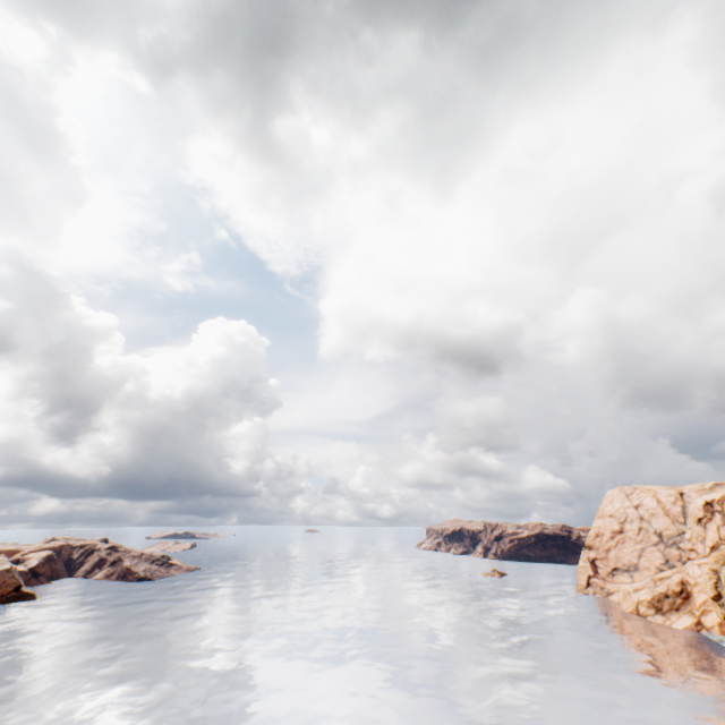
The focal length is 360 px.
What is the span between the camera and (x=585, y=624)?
7006 centimetres

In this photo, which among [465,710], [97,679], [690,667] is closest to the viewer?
[465,710]

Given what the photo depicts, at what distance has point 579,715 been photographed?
3903 centimetres

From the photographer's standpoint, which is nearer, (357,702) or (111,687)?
(357,702)

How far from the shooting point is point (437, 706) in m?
40.6

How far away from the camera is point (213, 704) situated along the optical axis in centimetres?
4088

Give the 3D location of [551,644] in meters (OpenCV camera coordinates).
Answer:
(31.10, 46.42, 59.78)

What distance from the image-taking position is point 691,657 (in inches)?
2151

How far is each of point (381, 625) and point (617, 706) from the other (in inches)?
1536

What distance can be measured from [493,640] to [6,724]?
6405 centimetres

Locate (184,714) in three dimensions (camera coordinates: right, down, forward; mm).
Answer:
(-19088, 37630, 38781)

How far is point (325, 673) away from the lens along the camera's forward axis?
48500 millimetres

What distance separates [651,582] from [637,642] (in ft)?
84.4

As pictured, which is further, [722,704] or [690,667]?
[690,667]

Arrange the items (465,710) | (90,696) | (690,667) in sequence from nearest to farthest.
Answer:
(465,710) → (90,696) → (690,667)

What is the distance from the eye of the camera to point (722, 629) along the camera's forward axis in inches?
2520

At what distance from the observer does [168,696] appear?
42531 mm

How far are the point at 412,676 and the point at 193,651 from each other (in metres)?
33.7

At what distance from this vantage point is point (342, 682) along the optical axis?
4606cm

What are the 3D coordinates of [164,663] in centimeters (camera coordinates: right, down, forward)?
(-2810, 4275, 5153)

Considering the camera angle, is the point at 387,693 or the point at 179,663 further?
the point at 179,663

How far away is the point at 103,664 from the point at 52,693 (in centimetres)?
881

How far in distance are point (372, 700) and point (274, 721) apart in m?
11.1
